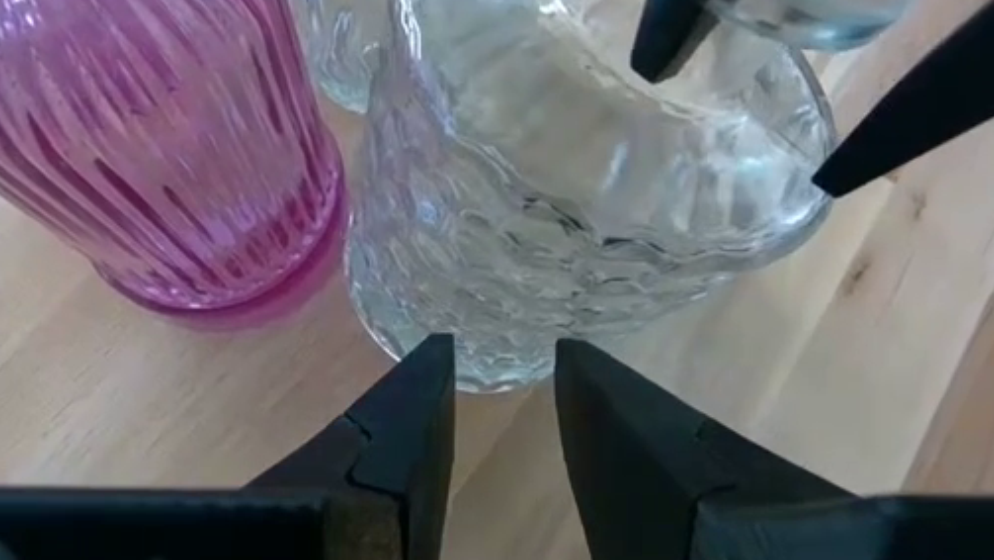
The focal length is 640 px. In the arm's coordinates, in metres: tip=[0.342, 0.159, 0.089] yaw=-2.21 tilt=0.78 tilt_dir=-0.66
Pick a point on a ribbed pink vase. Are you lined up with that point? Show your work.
Ribbed pink vase: at (64, 22)
Going straight down, the gripper lands at: (485, 447)
Offset right in the image: about -0.062 m
Offset up in the image: about 0.033 m
Image right, in the arm's axes = (cos(yaw), sin(yaw)) = (cos(-2.21), sin(-2.21)) = (-0.597, -0.803)
Image up, in the arm's axes = (-sin(yaw), cos(yaw)) = (0.803, -0.597)
Move = offset right * image right + offset up * image up = -0.062 * (-0.597, -0.803) + 0.033 * (0.803, -0.597) = (0.064, 0.030) m
Goal = tip + move = (0.342, 0.159) + (0.064, 0.030) = (0.406, 0.189) m
Length of the move = sqrt(0.064^2 + 0.030^2) = 0.071 m
Lined up (within 0.02 m)? 0.071 >= 0.02, so no
